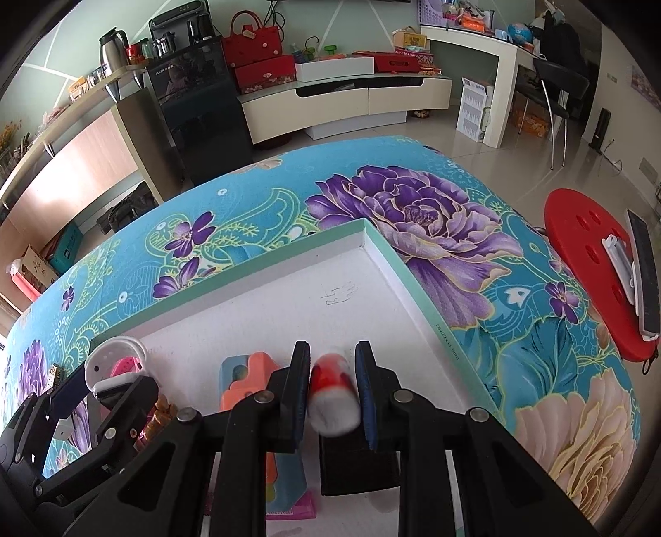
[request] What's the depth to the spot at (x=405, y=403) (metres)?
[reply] Approx. 0.072 m.
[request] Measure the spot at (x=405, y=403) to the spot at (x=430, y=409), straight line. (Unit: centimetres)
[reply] Approx. 0.8 cm.
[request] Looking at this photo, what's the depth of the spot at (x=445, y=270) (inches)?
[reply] Approx. 7.7 in.
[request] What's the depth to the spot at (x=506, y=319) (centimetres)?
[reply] Approx. 16.4 cm.
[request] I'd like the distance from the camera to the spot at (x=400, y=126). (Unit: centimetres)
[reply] Approx. 131.9 cm.
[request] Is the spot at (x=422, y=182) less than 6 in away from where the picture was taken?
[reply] Nope.
